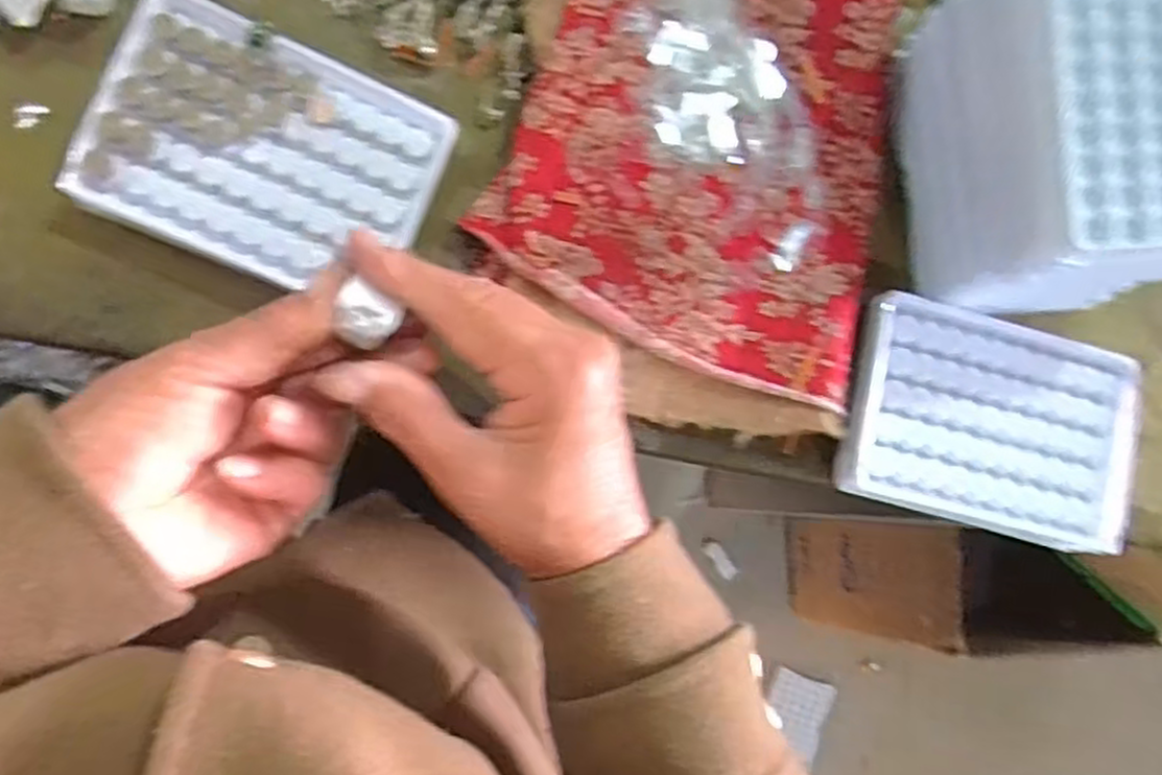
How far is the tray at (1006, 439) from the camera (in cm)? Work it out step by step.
Edges: (854, 385), (1136, 463)
Physical size ≈ 13.3 cm
Size in pixels = √((1136 − 854)² + (463 − 385)²) = 293 px
Focal length ≈ 800 px
Distance = focal length × physical size / size in pixels = 800 × 13.3 / 293 = 36.3 cm
